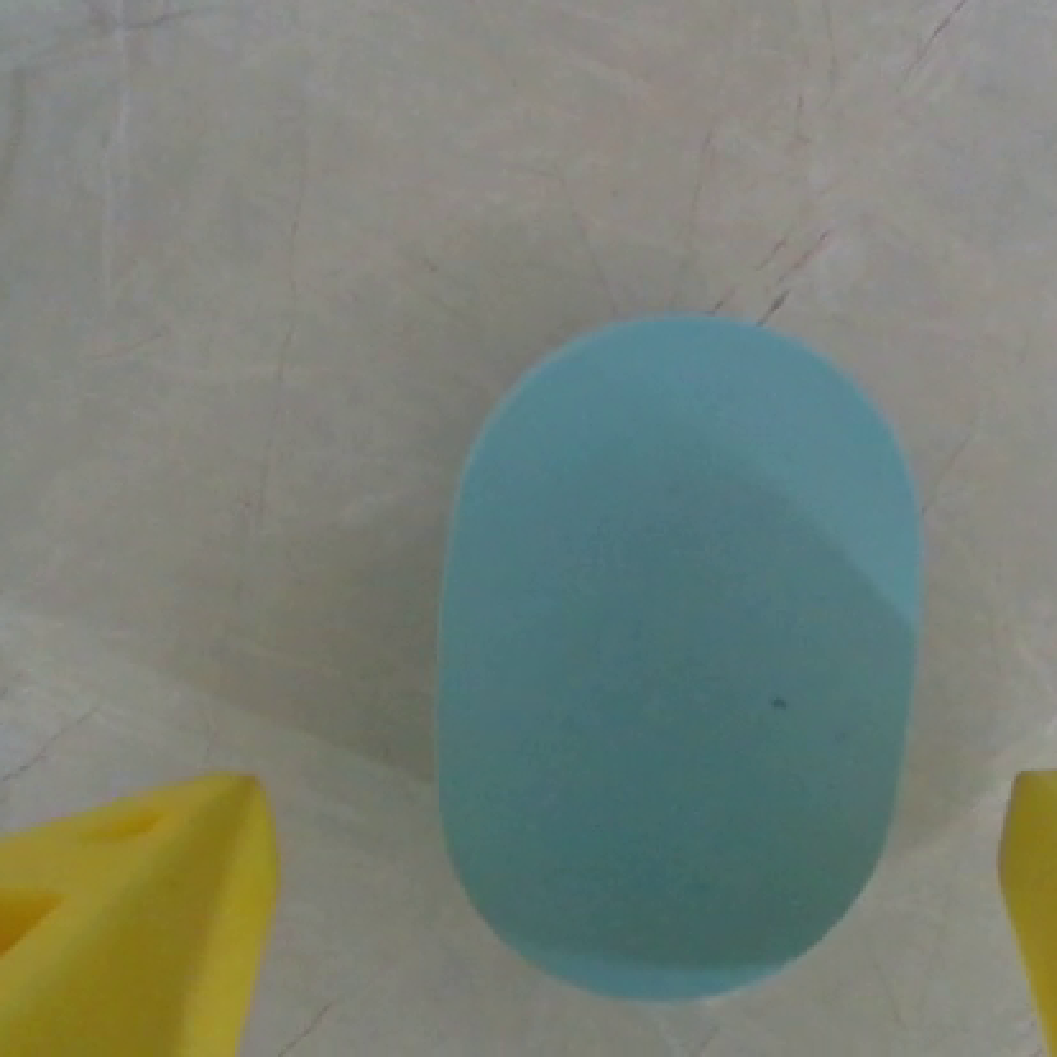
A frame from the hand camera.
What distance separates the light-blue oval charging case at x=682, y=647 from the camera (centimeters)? The depth is 8.4 cm.
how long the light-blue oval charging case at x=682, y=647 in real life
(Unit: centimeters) Looks like 5.9 cm.
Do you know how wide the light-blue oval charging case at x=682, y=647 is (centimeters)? Looks like 4.1 cm.
